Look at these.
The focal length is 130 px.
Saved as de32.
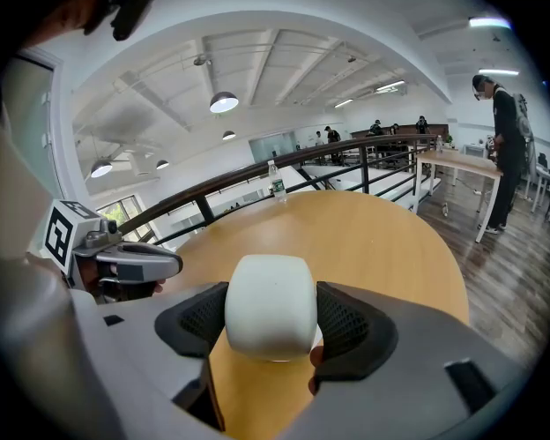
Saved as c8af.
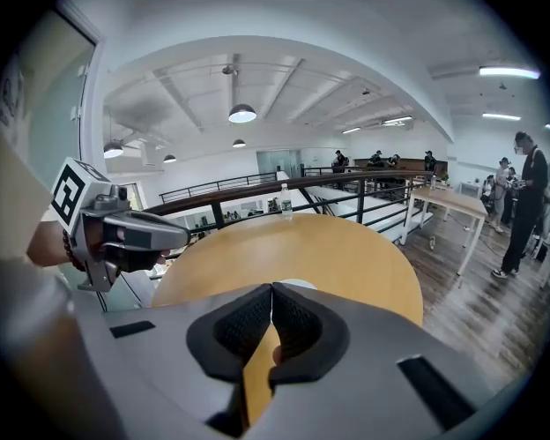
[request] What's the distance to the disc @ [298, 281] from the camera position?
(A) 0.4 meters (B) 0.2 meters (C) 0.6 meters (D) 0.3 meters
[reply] A
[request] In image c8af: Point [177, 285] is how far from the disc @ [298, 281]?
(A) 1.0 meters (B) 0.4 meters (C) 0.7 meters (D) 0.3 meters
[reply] B
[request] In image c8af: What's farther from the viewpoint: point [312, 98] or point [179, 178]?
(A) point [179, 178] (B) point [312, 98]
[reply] A
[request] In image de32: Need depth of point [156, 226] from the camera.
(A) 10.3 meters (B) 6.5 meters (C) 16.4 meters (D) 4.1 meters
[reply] D
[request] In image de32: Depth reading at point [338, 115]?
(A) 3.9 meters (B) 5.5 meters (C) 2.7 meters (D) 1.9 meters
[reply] B
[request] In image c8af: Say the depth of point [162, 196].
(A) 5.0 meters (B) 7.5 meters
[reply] A
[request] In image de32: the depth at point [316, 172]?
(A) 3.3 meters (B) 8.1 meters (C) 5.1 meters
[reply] C
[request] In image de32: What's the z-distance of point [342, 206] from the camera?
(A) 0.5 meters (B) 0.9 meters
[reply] A
